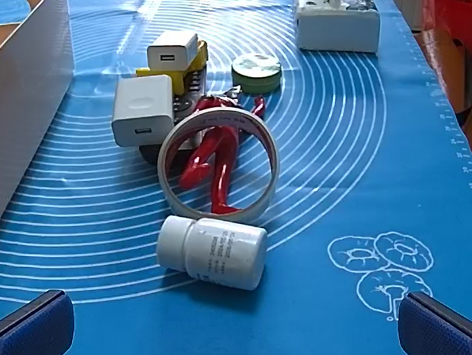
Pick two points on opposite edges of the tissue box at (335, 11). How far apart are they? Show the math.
True size: about 9.0 cm
Edges: (294, 11), (378, 13)
Size in the image = sqrt((378 - 294)^2 + (13 - 11)^2) = 84 px
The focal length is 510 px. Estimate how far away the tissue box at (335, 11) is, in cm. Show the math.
Distance from the camera = focal length * true size / size in the image = 510 * 9.0 / 84 = 54.6 cm
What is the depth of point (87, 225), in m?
0.349
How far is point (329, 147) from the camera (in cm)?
41.6
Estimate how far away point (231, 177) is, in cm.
37.3
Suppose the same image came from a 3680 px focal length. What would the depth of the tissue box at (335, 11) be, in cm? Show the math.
Distance from the camera = focal length * true size / size in the image = 3680 * 9.0 / 84 = 394.3 cm
